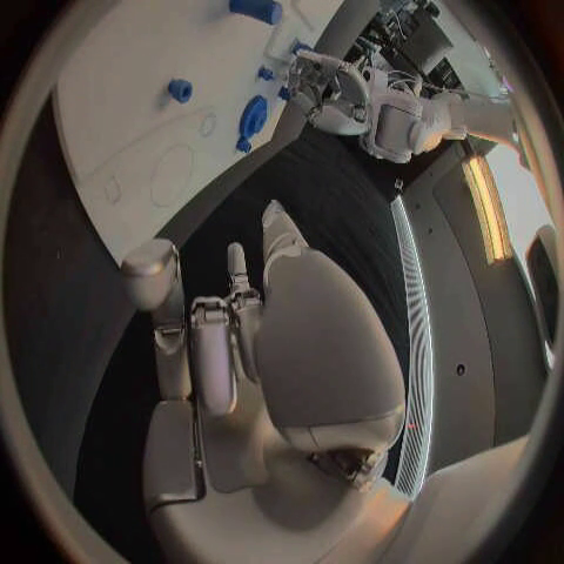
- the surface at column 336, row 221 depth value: 43.9in
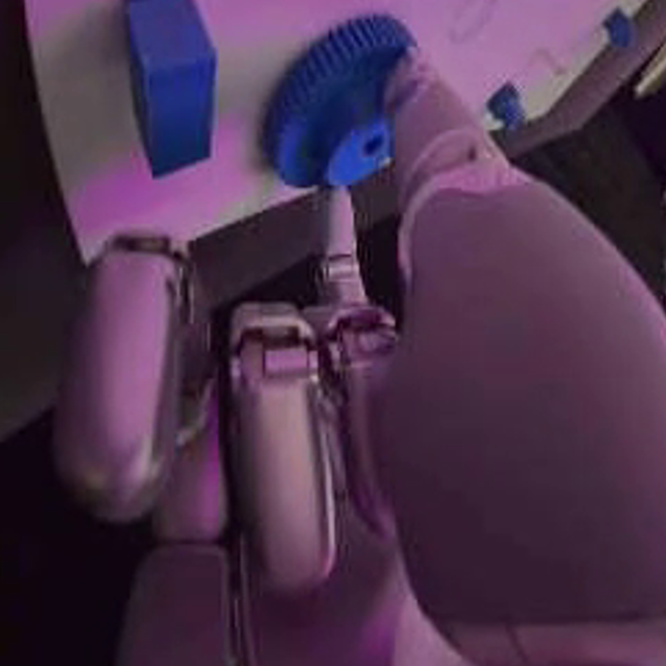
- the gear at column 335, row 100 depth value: 4.0in
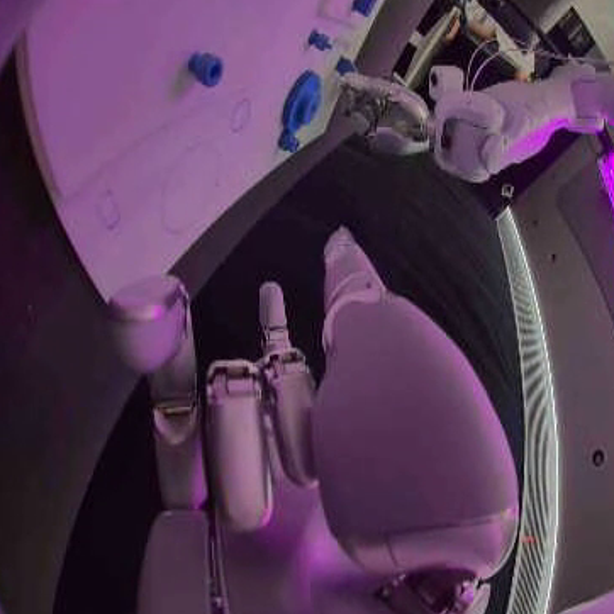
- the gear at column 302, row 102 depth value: 8.6in
